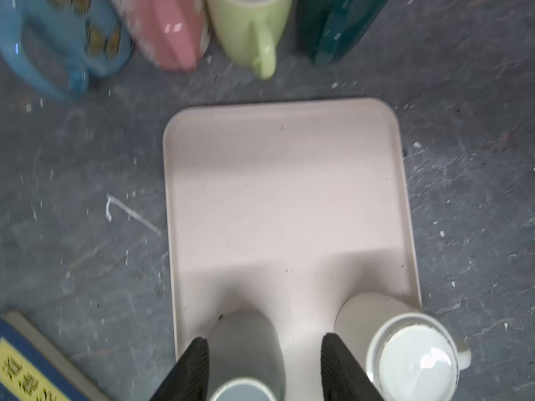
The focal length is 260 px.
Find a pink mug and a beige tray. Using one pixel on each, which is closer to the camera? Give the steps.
Pink mug: pixel (163, 12), depth ≈ 19.4 cm
Beige tray: pixel (289, 224), depth ≈ 29.6 cm
Compare the depths: 19.4 < 29.6
Answer: pink mug
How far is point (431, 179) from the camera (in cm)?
31.8
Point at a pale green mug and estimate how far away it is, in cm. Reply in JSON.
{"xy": [248, 11], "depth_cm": 21.5}
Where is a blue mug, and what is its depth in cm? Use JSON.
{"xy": [71, 17], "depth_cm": 21.6}
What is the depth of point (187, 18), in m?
0.234
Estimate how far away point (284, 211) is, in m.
0.297
